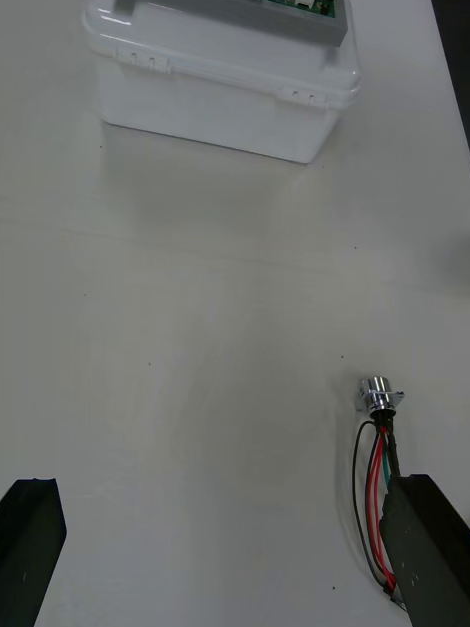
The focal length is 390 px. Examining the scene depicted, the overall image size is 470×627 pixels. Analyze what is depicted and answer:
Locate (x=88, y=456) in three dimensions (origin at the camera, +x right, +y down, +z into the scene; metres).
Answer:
(-0.107, 0.105, 0.285)

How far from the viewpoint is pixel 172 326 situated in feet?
1.113

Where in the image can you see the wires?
(373, 475)

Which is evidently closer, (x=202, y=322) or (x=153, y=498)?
(x=153, y=498)

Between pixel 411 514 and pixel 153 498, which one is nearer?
pixel 411 514

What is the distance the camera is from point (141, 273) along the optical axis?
13.87 inches

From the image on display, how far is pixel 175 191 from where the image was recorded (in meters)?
0.397

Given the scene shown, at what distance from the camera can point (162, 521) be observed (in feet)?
0.916

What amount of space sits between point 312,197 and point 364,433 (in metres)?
0.253

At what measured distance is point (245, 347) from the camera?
1.137ft

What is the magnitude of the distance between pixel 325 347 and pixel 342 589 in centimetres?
18.9

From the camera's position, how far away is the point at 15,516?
0.278 ft

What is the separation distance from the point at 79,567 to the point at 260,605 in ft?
0.417

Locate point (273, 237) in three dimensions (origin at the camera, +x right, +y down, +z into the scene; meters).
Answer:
(0.039, -0.078, 0.401)

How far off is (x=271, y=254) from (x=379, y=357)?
0.472 feet

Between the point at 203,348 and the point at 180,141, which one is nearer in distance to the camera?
the point at 203,348

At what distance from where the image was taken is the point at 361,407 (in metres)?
0.348

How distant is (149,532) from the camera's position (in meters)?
0.275

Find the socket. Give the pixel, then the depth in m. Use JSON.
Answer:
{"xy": [378, 395], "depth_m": 0.333}
